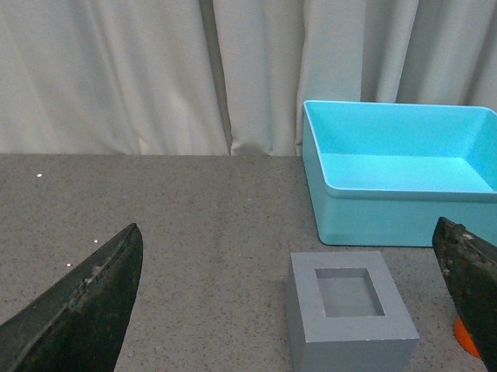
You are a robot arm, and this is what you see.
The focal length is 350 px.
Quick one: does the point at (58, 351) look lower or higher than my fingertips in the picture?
The point at (58, 351) is lower in the picture.
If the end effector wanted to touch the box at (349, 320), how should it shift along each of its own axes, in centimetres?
The displacement from the fingertips to the box at (349, 320) in the end-effector frame is 6.9cm to the right, 17.9cm down and 10.2cm forward.
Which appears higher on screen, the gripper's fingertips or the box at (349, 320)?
In the photo, the gripper's fingertips appear higher than the box at (349, 320).
